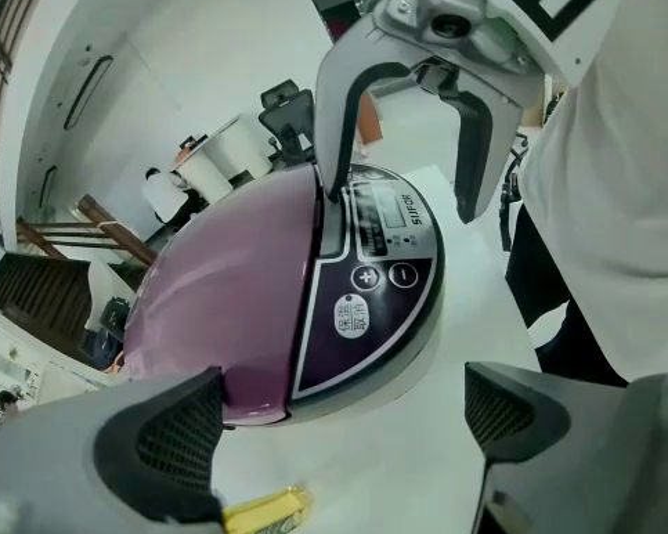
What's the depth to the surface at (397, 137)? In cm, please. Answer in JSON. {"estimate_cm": 221.4}
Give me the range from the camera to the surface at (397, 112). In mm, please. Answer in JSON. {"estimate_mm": 2695}
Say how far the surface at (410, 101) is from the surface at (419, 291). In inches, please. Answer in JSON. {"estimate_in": 161.3}
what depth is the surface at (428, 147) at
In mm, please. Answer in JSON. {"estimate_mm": 1869}
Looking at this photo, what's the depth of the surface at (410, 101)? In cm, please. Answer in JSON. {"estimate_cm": 282.5}
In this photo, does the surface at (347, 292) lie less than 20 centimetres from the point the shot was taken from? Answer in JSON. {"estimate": true}
